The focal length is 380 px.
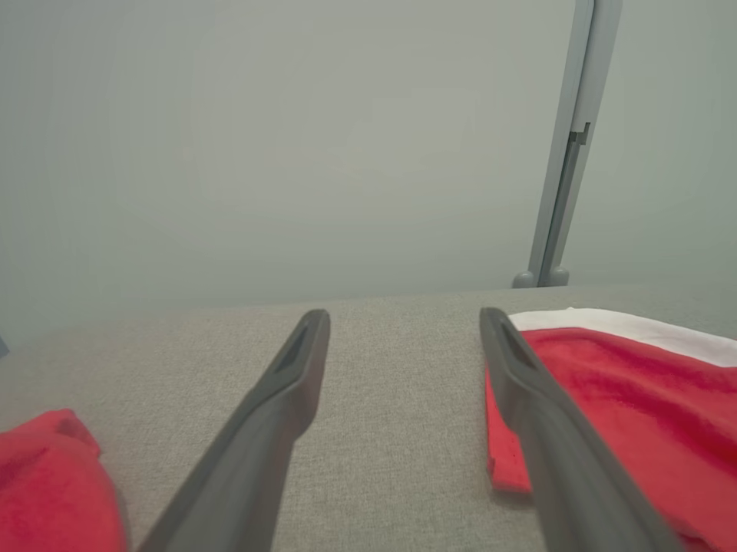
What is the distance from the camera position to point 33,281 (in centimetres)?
64.6

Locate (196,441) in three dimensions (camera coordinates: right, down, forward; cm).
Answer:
(-10.4, 10.1, 23.3)

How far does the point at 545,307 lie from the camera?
0.355m

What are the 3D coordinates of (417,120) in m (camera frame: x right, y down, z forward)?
(0.075, -0.234, 0.571)

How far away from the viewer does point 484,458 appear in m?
0.205

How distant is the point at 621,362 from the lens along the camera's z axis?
0.757ft

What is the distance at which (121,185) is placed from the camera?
1.935 feet

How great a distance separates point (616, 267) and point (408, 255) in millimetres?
434

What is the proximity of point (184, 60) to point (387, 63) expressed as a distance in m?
0.269

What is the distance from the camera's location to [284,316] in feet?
1.219

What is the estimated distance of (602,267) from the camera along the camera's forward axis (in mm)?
709

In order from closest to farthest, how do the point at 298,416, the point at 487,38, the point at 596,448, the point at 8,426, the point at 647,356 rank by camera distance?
the point at 596,448 → the point at 298,416 → the point at 647,356 → the point at 8,426 → the point at 487,38

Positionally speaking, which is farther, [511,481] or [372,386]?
[372,386]

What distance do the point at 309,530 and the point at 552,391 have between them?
16.2 cm

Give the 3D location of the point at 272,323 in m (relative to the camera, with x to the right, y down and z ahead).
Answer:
(-0.089, 0.045, 0.361)

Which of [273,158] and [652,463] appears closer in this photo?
[652,463]

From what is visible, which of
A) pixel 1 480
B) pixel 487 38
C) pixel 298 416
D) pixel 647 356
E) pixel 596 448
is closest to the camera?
pixel 596 448

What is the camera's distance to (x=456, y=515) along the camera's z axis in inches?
7.05

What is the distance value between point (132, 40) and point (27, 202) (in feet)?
0.944

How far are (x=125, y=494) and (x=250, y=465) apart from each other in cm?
19.8

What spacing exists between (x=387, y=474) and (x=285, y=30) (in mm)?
550

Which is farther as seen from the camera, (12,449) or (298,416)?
(12,449)

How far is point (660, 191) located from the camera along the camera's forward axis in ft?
2.095
